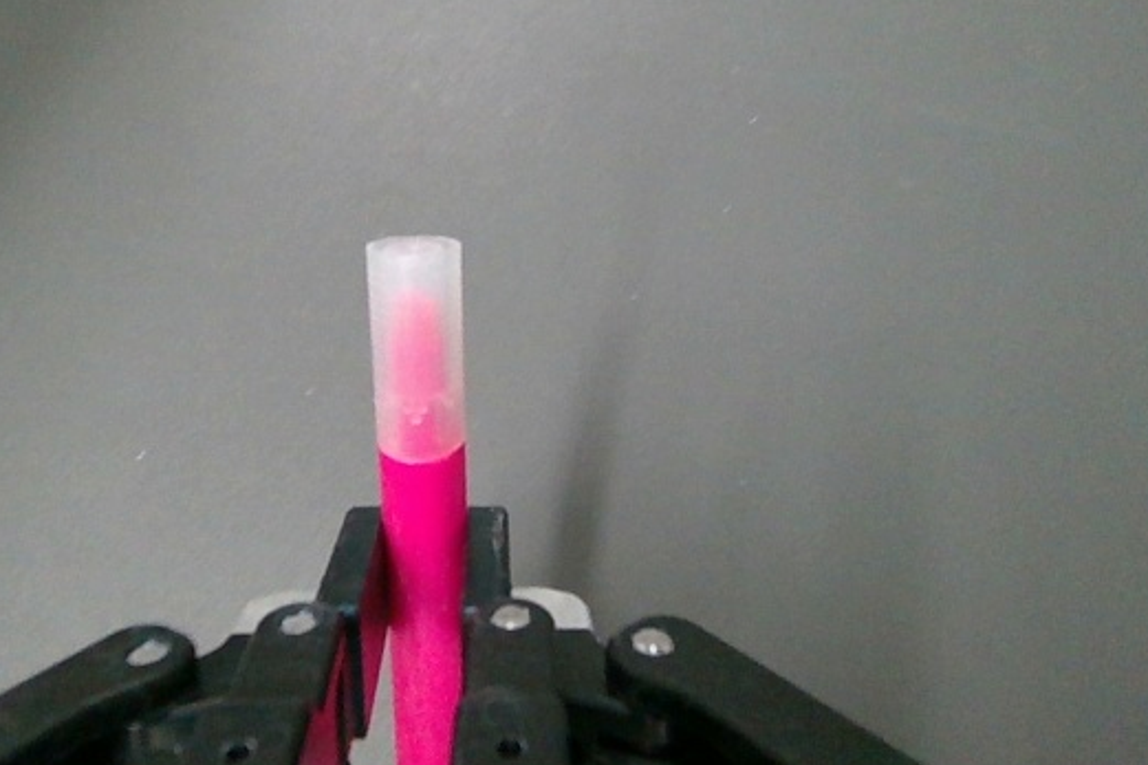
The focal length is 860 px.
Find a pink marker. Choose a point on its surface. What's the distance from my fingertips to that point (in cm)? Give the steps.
Where the fingertips would meet: pixel (429, 597), depth ≈ 16.4 cm
Pink marker: pixel (415, 274), depth ≈ 13.2 cm
Ahead = object depth - fingertip depth = 13.2 - 16.4 = -3.2 cm
Right of the fingertips ≈ 0.0 cm
Down from the fingertips ≈ -6.2 cm
Total distance = sqrt(ahead^2 + right^2 + down^2) = sqrt((-3.2)^2 + 0.0^2 + (-6.2)^2) = 7.0 cm
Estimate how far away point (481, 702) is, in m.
0.094
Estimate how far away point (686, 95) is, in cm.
39.4
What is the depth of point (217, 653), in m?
0.121
